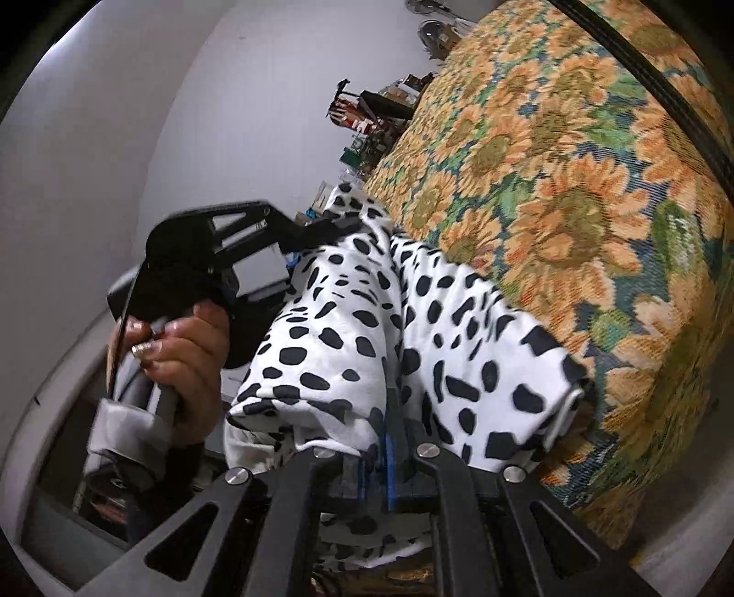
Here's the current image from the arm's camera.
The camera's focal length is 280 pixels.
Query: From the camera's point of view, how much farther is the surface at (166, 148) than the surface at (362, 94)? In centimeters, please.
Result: 39 cm
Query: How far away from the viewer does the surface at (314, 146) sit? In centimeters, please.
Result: 220 cm
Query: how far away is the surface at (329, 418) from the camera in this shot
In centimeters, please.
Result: 9 cm
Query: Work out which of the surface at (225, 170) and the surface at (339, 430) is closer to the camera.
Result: The surface at (339, 430)
